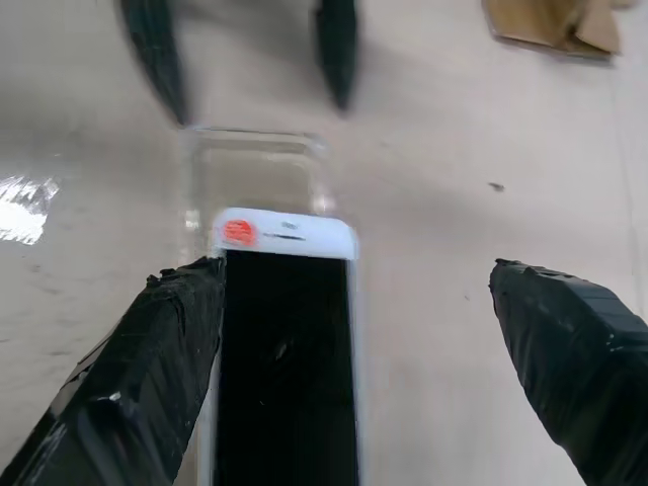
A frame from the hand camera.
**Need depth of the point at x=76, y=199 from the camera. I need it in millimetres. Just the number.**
136

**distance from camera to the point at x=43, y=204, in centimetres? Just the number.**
13.2

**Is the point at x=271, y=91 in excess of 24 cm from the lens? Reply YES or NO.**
NO

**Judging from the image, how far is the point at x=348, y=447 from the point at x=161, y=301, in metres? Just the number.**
0.096

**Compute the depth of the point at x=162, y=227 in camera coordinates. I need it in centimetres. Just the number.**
14.4

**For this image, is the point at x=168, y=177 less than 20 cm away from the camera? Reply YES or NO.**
YES

